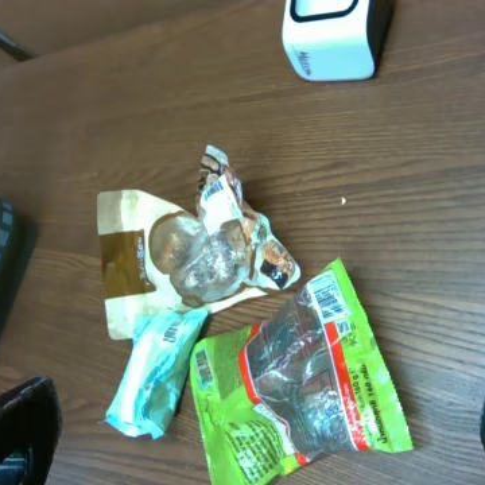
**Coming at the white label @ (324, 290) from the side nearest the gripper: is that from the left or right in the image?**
left

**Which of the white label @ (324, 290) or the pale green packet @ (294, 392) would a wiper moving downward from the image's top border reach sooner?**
the white label

